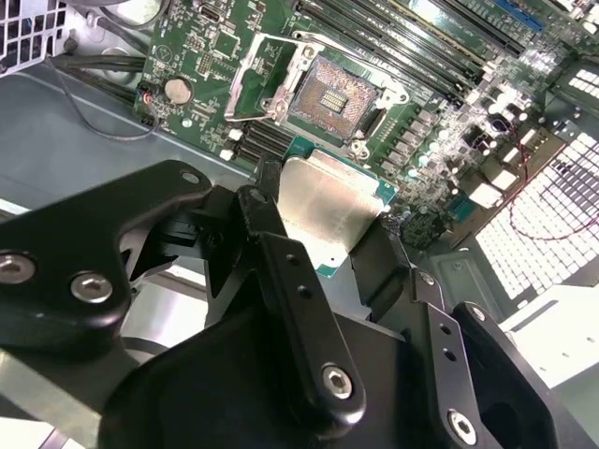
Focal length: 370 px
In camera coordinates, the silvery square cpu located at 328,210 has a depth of 14.8 cm.
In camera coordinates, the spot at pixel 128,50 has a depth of 29.5 cm.
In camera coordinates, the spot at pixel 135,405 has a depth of 5.5 cm.
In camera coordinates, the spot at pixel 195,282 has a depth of 21.2 cm.
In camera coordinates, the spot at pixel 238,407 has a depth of 6.0 cm.
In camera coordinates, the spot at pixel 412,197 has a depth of 34.9 cm.
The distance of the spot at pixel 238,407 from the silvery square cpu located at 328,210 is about 9.7 cm.
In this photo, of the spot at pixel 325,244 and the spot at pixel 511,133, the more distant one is the spot at pixel 511,133.
